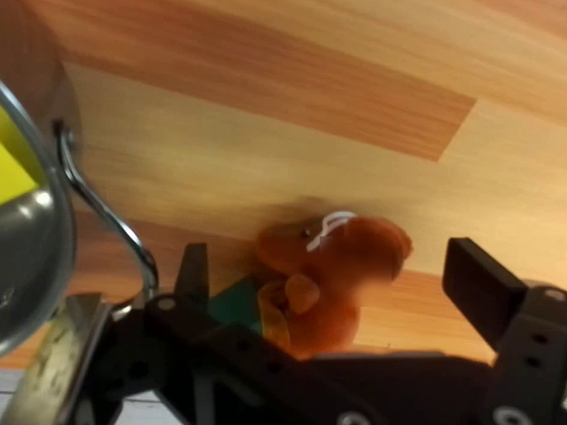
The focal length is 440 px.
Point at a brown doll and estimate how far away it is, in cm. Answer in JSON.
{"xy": [340, 251], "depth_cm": 18.1}
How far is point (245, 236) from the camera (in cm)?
19.7
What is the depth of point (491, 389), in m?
0.075
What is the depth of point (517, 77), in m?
0.169
